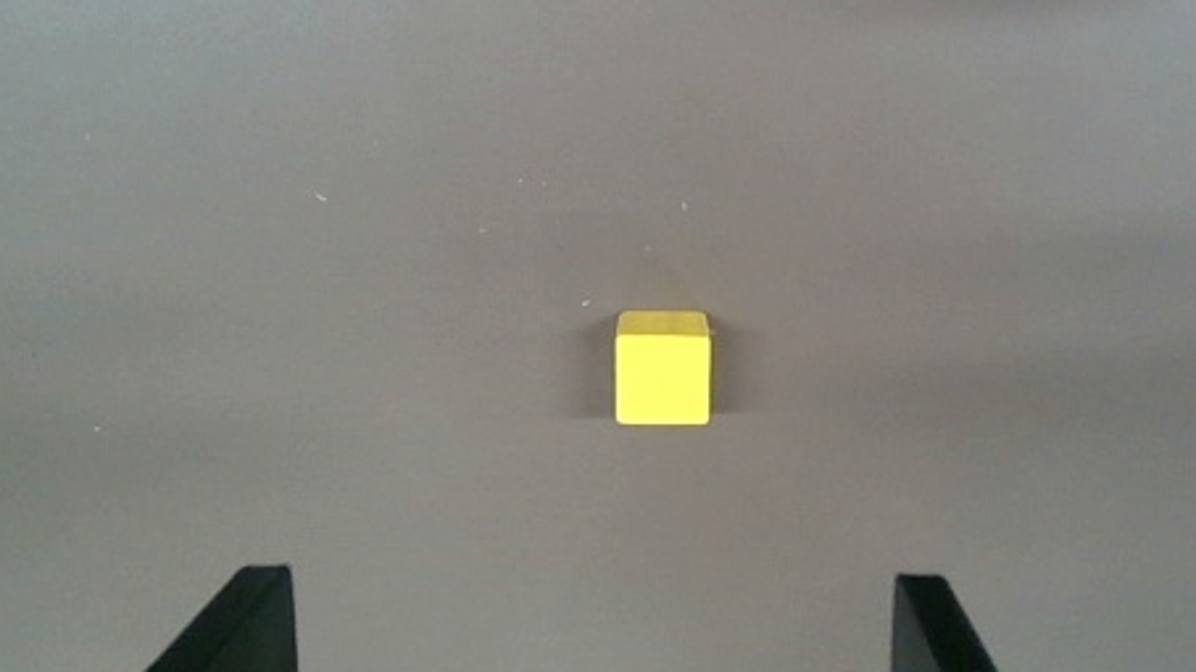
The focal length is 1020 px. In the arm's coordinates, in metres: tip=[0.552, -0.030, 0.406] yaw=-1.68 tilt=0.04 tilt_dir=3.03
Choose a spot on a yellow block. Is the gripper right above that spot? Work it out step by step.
Yellow block: pixel (659, 343)
Where the gripper would land: (643, 219)
Gap right in the image ≈ 0.008 m
Gap up in the image ≈ -0.058 m
Image right, in the arm's axes = (cos(yaw), sin(yaw)) = (cos(-1.68), sin(-1.68)) = (-0.109, -0.994)
Image up, in the arm's axes = (-sin(yaw), cos(yaw)) = (0.994, -0.109)
Move = gap right × image right + gap up × image up = 0.008 × (-0.109, -0.994) + (-0.058) × (0.994, -0.109) = (-0.059, -0.002) m
Target = tip + move = (0.552, -0.030) + (-0.059, -0.002) = (0.493, -0.032) m
Distance to move = √((-0.059)² + (-0.002)²) = 0.059 m
Lined up (within 0.02 m)? 0.059 ≥ 0.02, so no
